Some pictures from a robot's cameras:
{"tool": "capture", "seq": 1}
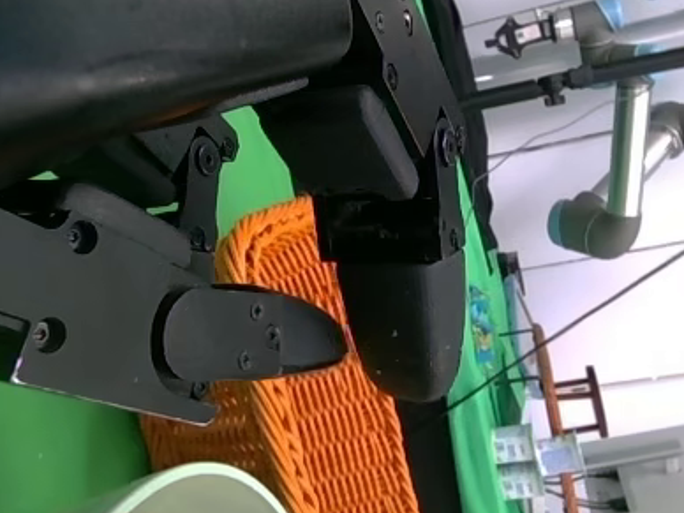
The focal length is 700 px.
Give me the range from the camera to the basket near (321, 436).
Approximately 46.3 cm.
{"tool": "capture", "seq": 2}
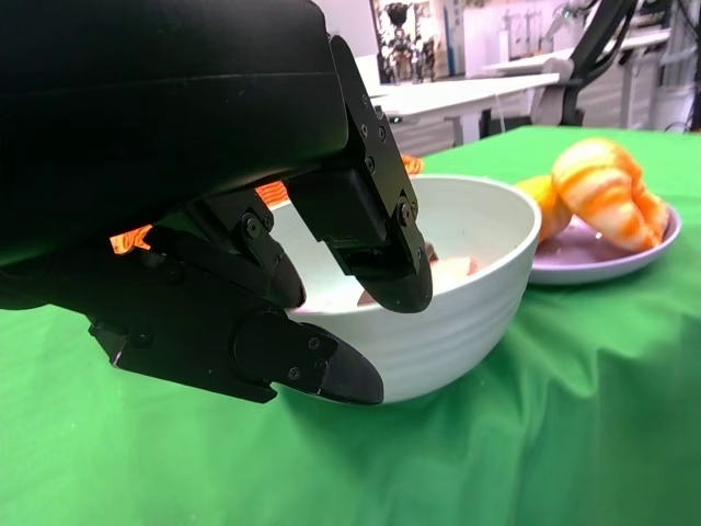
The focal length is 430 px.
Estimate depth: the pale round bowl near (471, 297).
Approximately 17.2 cm.
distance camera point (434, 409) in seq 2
Around 24.6 cm.
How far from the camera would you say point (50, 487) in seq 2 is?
About 24.3 cm.
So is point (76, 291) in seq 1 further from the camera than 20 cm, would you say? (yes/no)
no
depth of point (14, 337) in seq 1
I'd estimate 8.1 cm.
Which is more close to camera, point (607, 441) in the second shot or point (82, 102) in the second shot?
Point (82, 102) in the second shot, it seems.
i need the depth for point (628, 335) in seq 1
About 206.8 cm from the camera.
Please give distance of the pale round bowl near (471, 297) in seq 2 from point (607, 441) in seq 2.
Looks like 15.3 cm.
